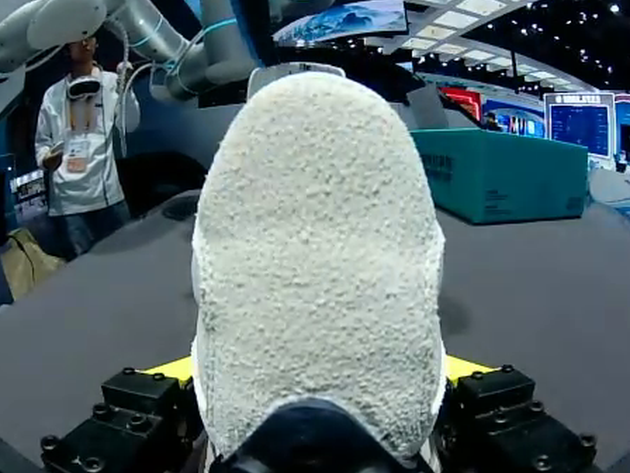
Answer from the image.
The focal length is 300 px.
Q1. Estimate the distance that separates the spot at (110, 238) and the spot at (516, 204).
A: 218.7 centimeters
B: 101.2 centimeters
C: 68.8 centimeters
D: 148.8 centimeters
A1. C

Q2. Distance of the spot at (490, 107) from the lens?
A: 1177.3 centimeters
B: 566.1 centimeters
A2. B

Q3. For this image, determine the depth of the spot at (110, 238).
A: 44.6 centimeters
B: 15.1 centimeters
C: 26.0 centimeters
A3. A

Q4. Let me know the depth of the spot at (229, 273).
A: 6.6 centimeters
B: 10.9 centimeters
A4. A

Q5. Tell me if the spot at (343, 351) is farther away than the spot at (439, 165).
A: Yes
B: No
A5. B

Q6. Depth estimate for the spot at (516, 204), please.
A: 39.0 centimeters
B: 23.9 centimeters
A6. A

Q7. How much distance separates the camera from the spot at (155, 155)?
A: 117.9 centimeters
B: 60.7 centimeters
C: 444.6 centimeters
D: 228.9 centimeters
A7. D

